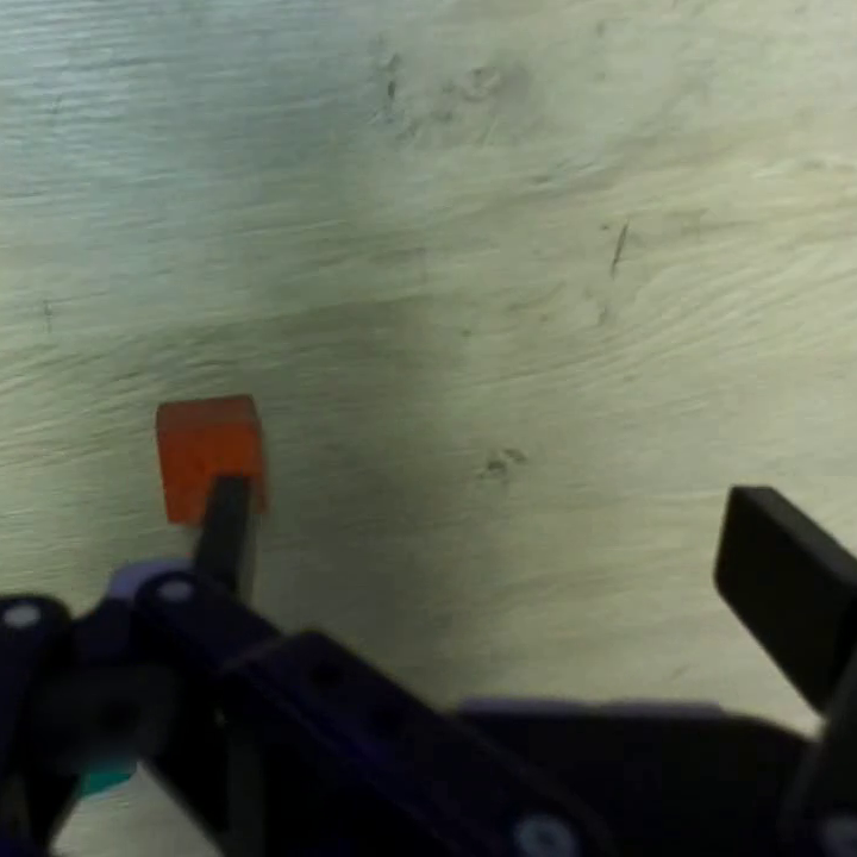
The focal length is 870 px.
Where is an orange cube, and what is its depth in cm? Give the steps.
Pixel: (207, 426)
Edges: (161, 465), (263, 454)
Span in pixels = √((263 − 161)² + (465 − 454)²) = 103 px
Physical span ≈ 3.8 cm
Depth = focal length × physical span ÷ span in pixels = 870 × 3.8 ÷ 103 = 32.1 cm
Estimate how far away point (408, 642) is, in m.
0.403
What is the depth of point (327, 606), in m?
0.392
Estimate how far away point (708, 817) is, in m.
0.081
